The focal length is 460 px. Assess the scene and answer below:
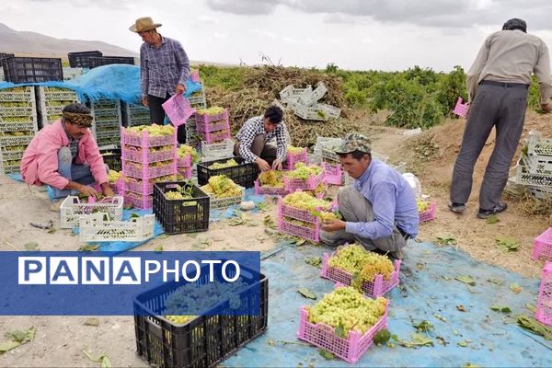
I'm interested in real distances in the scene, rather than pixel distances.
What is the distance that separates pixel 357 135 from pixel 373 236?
105 centimetres

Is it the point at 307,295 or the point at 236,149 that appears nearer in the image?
the point at 307,295

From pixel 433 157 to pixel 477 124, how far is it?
3301 mm

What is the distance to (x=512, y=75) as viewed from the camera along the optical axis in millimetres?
6461

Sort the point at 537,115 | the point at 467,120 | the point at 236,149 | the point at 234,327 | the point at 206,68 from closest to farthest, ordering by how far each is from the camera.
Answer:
the point at 234,327 → the point at 467,120 → the point at 236,149 → the point at 537,115 → the point at 206,68

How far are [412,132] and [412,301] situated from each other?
8896 millimetres

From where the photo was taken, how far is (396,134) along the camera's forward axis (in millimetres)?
13633

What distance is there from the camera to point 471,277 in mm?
5172

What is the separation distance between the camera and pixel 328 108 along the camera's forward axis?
12469 millimetres

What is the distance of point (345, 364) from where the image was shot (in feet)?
11.7

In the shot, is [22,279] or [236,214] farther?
[236,214]

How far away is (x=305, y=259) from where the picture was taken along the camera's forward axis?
5.38 meters

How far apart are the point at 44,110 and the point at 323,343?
7.17 m

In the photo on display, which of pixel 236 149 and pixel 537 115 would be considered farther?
pixel 537 115

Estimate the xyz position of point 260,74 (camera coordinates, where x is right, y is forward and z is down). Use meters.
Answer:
(-0.45, 13.49, -3.25)

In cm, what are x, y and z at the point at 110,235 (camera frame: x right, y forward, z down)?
(-203, 562, 63)

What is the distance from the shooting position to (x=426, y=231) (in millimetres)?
6551

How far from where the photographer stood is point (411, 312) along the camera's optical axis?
14.4 ft

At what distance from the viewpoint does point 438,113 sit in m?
14.6

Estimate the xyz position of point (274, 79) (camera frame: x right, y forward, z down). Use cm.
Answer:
(-4, 1338, -306)

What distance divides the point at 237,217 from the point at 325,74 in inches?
321

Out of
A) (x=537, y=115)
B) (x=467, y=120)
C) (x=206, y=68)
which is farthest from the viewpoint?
(x=206, y=68)

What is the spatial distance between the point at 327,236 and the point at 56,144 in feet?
12.7
